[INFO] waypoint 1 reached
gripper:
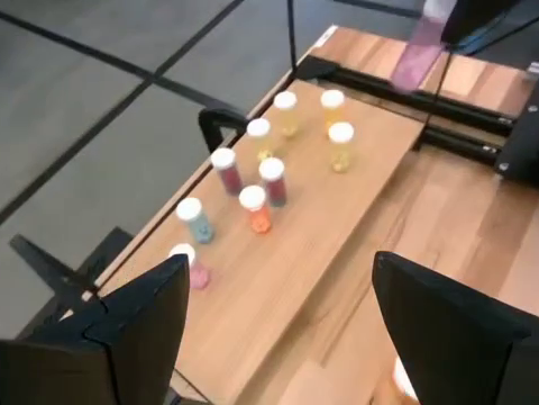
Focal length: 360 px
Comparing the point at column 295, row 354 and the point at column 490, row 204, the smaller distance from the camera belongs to the point at column 295, row 354.
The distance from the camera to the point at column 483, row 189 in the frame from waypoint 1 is 462 millimeters.
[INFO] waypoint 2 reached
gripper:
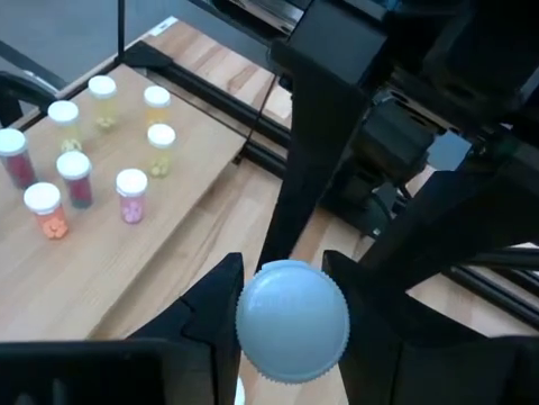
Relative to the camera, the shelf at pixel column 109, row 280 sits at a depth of 328 millimeters.
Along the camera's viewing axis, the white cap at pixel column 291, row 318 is 81 millimeters out.
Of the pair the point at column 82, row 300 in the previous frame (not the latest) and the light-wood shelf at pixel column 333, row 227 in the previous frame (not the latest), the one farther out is the light-wood shelf at pixel column 333, row 227 in the previous frame (not the latest).
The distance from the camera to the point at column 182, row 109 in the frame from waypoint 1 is 1868 millimeters.
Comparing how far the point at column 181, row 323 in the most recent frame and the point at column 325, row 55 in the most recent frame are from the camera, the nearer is the point at column 181, row 323 in the most recent frame.
